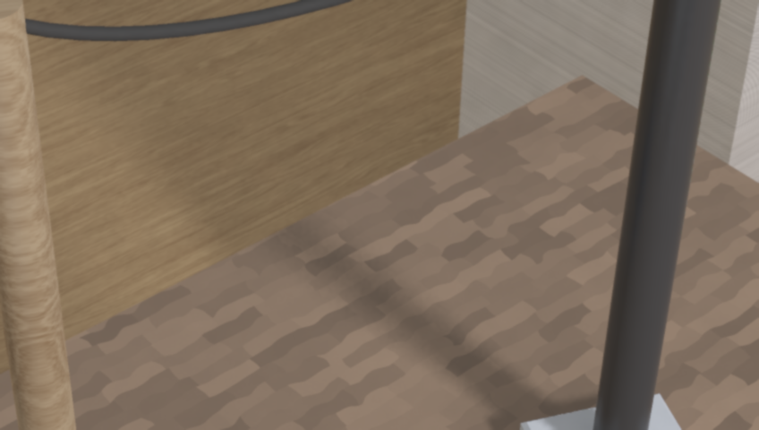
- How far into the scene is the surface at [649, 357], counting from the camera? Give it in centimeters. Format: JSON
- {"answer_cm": 70.1}
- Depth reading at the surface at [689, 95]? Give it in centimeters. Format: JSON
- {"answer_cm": 62.0}
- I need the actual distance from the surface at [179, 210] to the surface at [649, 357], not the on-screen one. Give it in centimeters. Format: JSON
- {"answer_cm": 171.5}
